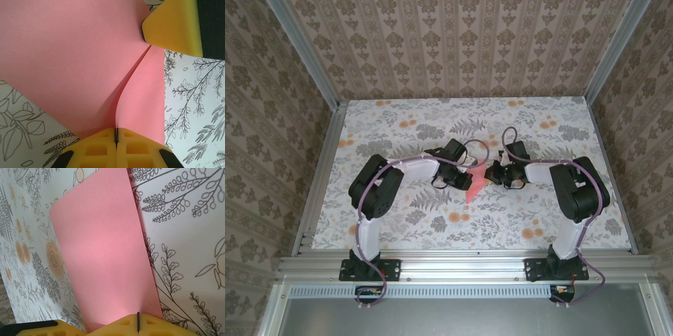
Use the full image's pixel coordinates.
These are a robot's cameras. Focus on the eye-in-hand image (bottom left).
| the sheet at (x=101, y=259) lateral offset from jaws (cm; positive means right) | -2 |
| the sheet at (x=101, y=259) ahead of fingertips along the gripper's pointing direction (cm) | 3 |
